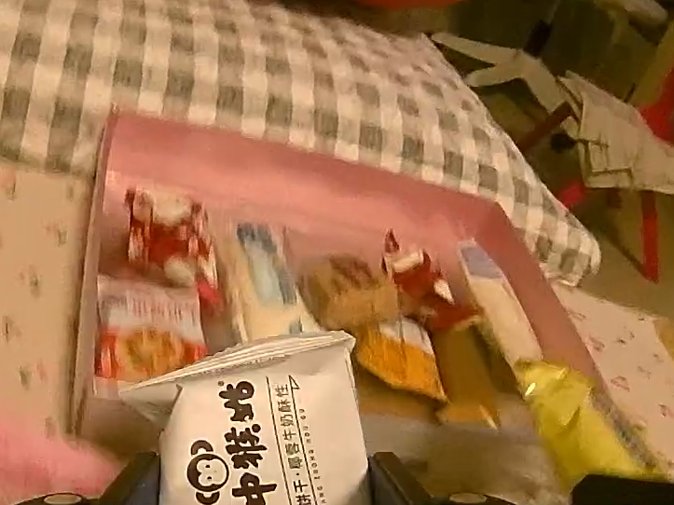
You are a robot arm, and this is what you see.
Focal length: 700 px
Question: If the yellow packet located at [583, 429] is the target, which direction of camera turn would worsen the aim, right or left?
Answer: left

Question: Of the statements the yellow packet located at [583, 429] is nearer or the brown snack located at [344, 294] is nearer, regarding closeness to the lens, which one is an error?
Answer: the brown snack is nearer

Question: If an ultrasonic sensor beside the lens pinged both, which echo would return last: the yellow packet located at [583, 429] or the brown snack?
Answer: the brown snack

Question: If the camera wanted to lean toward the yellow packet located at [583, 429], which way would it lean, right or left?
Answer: right

